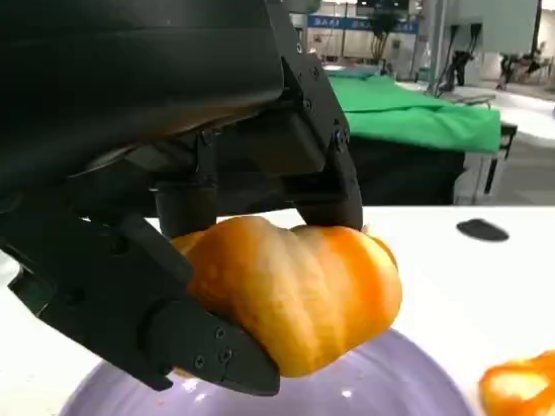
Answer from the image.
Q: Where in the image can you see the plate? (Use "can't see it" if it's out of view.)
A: 396,397
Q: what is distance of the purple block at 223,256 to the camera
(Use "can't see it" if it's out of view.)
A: can't see it
